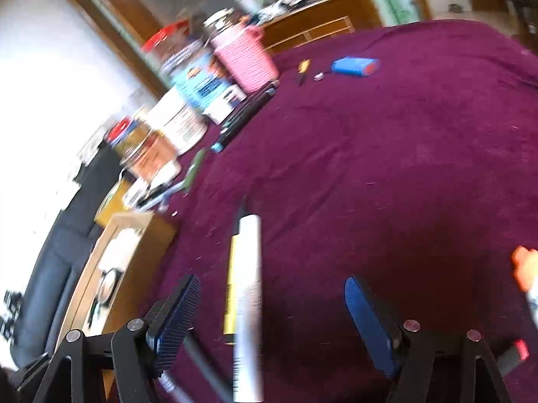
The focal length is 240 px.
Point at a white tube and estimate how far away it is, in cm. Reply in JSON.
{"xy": [246, 367], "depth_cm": 12.2}
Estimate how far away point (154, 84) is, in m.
1.412
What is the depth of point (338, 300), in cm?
13.1
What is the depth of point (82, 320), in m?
0.287
